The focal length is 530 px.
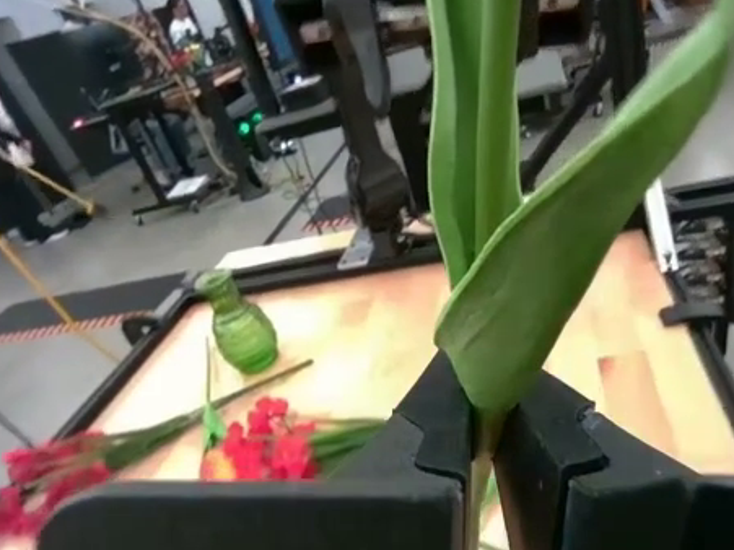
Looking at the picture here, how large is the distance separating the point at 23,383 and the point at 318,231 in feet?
5.79

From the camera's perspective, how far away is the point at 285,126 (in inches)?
54.79

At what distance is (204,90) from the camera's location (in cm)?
414.0

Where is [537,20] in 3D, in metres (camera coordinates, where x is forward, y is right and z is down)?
(0.309, 0.103, -0.154)

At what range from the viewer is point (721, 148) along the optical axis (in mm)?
2568

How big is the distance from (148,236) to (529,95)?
12.327 ft

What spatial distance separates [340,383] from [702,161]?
8.776ft

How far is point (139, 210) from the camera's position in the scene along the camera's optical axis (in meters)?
4.85

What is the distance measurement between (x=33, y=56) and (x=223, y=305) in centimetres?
571.7

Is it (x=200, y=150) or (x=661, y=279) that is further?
(x=200, y=150)

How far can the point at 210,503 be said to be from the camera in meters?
0.04

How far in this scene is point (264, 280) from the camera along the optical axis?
891 millimetres

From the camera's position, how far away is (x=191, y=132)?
4.93m

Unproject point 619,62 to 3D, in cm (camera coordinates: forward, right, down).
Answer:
(58.0, 29.0, -24.5)

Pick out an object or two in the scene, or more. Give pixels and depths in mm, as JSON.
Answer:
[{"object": "broad leaf", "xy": [581, 228], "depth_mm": 69}]

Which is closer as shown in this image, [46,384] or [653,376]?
[653,376]

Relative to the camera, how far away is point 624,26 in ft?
1.83

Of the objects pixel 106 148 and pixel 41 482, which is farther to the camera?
pixel 106 148
